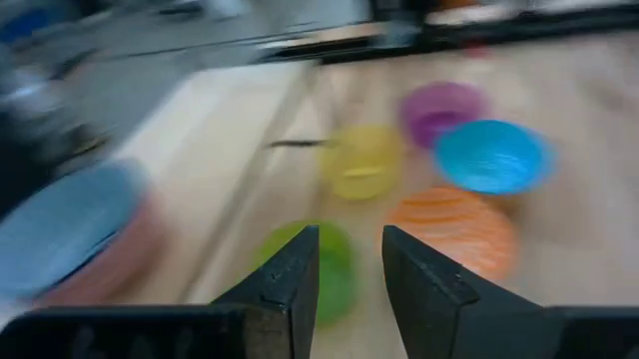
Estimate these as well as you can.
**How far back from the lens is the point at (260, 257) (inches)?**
14.4 in

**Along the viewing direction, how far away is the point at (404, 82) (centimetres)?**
60.6 cm

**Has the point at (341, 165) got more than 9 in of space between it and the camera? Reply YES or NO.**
YES

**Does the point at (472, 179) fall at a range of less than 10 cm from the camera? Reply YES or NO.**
NO

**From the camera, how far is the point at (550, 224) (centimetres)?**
35.0 cm

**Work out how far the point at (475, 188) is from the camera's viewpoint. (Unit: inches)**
13.4 in

